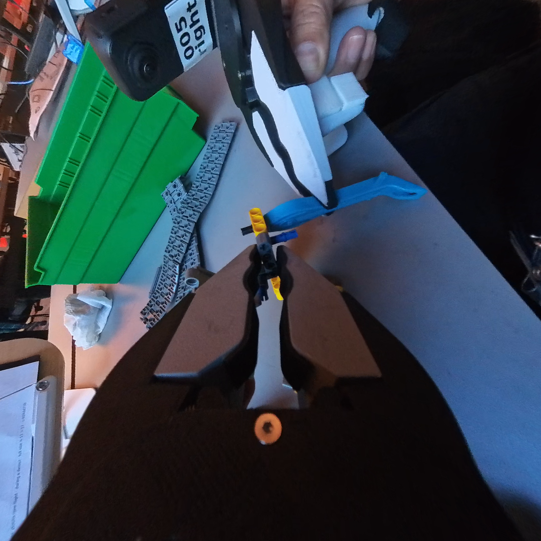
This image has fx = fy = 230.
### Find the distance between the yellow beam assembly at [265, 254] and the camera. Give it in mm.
127

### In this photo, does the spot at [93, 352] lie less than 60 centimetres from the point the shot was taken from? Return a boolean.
True

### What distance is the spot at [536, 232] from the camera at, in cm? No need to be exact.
18

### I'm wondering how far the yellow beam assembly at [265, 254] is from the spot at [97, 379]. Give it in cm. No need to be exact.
40

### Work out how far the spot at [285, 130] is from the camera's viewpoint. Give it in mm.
133

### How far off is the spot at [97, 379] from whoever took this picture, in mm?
360

